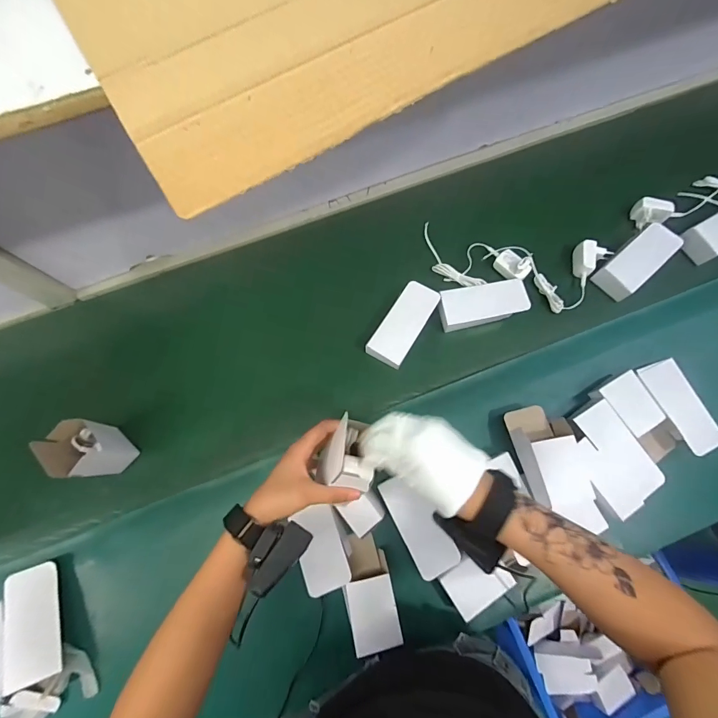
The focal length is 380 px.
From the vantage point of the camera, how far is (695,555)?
3.440 ft

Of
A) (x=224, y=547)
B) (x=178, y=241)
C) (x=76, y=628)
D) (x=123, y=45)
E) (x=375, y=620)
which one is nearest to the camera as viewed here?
(x=123, y=45)

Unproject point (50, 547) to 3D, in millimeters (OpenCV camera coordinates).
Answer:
(-478, 292, 602)

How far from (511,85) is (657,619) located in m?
0.828

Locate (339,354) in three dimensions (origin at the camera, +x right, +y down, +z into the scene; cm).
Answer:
(-4.2, -1.1, 81.4)

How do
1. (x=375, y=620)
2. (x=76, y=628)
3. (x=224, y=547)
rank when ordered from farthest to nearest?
(x=76, y=628) > (x=375, y=620) > (x=224, y=547)

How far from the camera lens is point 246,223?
2.455ft

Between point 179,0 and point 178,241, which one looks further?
point 178,241

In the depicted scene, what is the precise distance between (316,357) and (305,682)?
531 mm

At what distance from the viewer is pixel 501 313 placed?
2.073 feet

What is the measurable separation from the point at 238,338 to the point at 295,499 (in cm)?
46.2

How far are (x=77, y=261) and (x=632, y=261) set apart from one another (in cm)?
97.5

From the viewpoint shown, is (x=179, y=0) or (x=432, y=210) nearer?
(x=179, y=0)

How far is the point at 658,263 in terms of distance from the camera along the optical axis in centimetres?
65.0

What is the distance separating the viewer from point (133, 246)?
0.699 meters

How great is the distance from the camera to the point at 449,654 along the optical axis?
1.538ft

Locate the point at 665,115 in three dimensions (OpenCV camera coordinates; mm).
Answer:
(658, -523, 786)

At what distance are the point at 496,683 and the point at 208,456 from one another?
57.3 cm

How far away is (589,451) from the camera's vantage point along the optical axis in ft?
1.783

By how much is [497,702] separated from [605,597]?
227mm

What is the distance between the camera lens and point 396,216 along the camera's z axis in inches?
30.62

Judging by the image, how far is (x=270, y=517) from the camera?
395 mm
